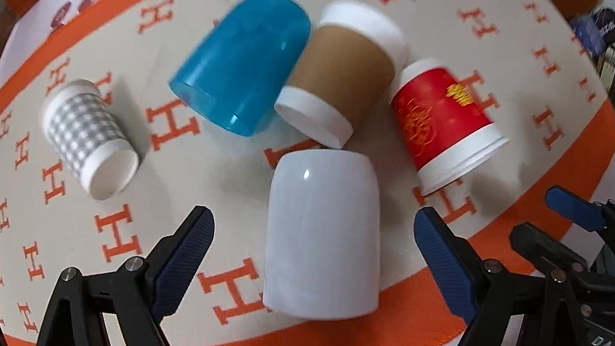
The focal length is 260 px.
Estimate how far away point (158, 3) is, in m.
0.250
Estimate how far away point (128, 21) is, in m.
0.243
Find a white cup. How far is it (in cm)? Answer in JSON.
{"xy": [325, 210], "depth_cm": 12.8}
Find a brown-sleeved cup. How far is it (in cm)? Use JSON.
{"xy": [355, 51], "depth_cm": 15.4}
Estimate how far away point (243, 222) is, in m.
0.176
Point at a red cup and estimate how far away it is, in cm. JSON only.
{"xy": [448, 134], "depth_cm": 13.8}
